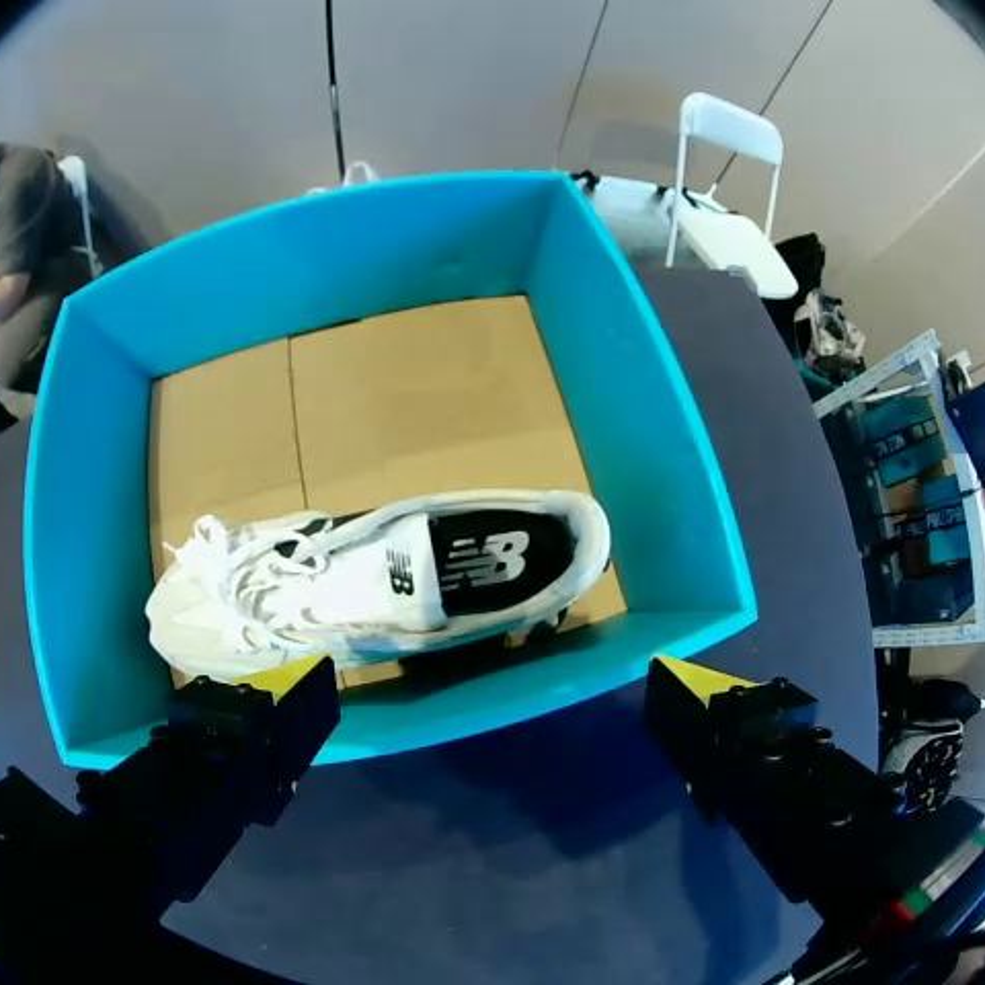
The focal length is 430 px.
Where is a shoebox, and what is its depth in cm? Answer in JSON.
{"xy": [466, 337], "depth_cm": 33.8}
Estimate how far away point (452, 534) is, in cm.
25.4
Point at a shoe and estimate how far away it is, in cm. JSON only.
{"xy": [429, 573], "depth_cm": 18.7}
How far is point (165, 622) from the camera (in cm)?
20.0
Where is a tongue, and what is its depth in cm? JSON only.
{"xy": [378, 583], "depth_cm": 19.0}
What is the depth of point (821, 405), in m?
1.071
